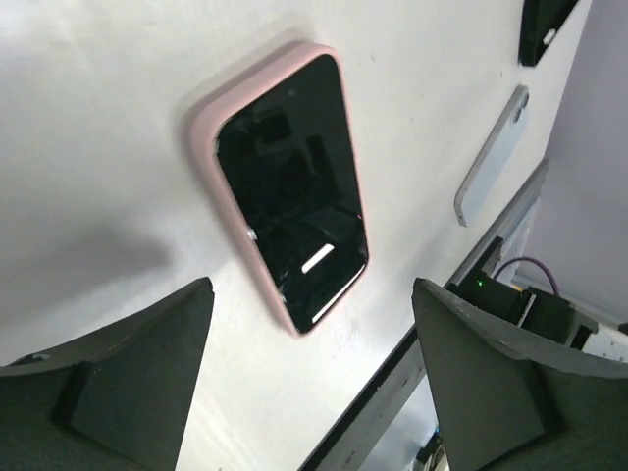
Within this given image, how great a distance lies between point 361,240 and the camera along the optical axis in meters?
0.24

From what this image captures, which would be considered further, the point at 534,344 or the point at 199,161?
the point at 199,161

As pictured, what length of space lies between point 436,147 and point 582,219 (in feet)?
1.87

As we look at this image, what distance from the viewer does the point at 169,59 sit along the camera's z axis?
0.12m

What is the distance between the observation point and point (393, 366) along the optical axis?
0.45 m

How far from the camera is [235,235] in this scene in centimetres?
16.6

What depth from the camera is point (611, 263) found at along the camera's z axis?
716mm

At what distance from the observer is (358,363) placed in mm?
356

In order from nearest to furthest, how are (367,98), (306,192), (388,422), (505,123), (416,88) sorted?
(306,192) → (367,98) → (416,88) → (505,123) → (388,422)

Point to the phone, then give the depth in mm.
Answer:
(291, 186), 172 mm

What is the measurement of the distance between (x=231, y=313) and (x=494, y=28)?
11.08 inches

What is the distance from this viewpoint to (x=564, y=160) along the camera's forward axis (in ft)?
2.16

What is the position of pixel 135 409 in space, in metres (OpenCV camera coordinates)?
(-0.041, 0.038, 0.086)

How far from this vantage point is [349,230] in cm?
22.4

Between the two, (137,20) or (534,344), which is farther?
(137,20)

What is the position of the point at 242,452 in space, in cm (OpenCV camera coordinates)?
(-4.9, 14.2, 25.7)

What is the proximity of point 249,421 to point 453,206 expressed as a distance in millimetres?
270

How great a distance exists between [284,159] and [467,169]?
0.860 ft
